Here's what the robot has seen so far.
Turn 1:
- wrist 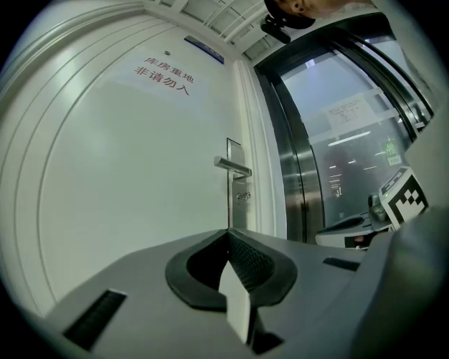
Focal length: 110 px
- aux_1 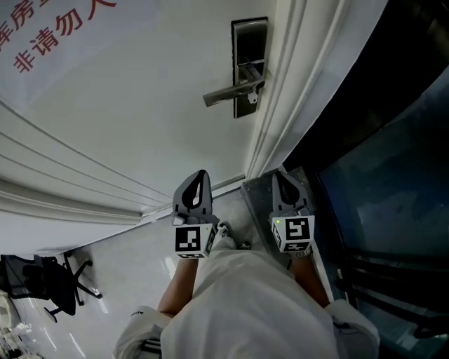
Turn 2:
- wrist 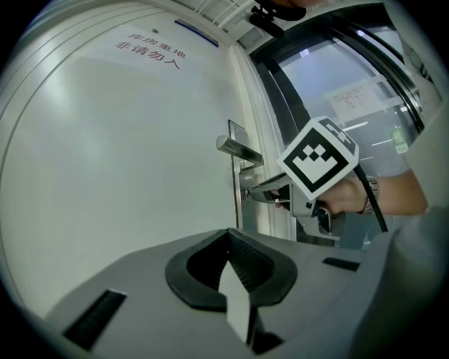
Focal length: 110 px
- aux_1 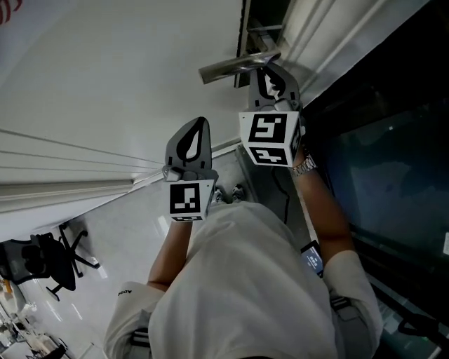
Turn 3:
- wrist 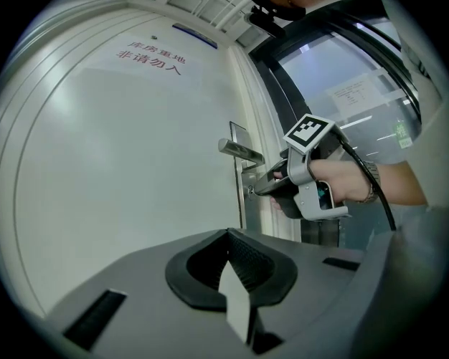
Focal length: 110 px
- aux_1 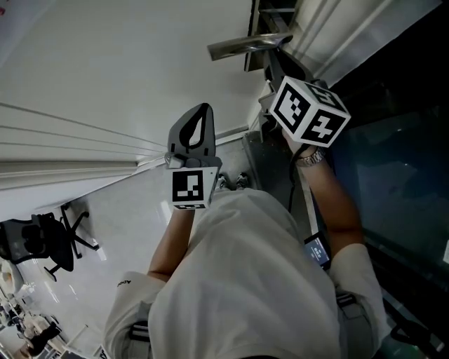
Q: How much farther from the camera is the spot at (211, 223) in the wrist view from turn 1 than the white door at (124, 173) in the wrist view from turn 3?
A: 0.139 meters
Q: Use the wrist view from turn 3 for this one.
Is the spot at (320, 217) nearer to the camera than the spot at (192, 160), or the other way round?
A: the spot at (320, 217)
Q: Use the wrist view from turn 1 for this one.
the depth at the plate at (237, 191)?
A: approximately 0.323 meters
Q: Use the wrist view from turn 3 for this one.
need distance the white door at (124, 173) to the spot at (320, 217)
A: approximately 0.258 meters
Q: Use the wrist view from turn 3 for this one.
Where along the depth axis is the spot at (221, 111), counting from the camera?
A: approximately 0.270 meters
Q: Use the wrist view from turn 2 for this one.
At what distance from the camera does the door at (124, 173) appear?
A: approximately 0.108 meters
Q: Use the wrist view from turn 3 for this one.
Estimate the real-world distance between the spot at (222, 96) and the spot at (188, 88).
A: approximately 0.115 meters
